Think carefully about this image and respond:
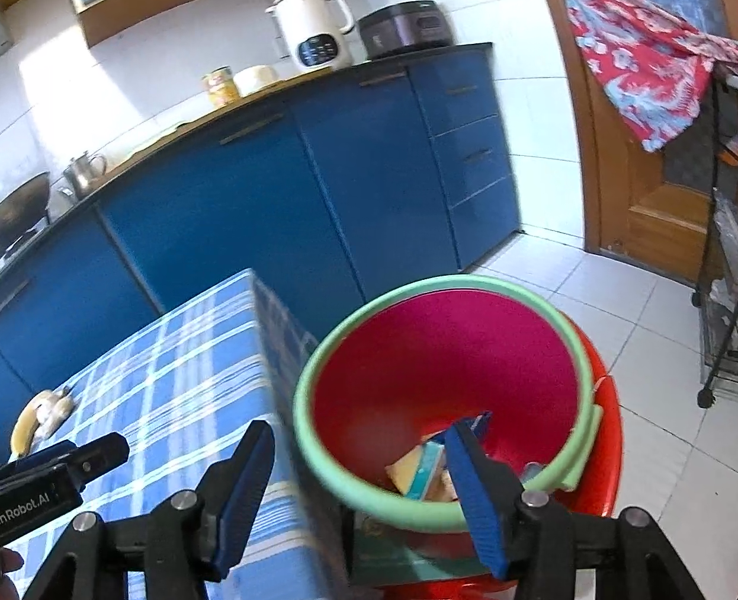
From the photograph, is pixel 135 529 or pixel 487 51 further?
pixel 487 51

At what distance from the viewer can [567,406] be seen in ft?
0.897

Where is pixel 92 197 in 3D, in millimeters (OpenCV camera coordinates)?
(-540, -217, 545)

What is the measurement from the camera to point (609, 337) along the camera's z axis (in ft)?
2.805

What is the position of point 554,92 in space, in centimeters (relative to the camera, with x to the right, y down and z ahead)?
(59.8, -69.0, 93.6)

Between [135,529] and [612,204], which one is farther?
[612,204]

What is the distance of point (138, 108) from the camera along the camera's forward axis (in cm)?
90.0

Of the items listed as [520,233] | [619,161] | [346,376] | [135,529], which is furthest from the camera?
[520,233]

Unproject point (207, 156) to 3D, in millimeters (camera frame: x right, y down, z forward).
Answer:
(-334, -306, 667)

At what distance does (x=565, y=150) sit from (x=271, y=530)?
4.275 feet

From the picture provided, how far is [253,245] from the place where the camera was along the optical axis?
31.18 inches

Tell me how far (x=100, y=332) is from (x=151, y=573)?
790mm

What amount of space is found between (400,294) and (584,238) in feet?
3.658

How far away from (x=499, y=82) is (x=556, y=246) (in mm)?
648

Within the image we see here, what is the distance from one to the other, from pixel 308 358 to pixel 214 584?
17.32 inches

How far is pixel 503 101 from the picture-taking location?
3.617ft

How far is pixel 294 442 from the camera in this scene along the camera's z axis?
26.4 centimetres

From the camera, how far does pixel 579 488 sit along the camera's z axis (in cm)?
21.9

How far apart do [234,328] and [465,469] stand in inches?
13.86

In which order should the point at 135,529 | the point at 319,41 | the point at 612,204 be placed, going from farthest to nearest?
1. the point at 612,204
2. the point at 319,41
3. the point at 135,529

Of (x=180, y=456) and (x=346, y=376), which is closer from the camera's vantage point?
(x=180, y=456)

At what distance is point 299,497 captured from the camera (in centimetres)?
20.8

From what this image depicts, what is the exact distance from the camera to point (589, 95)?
2.727 feet
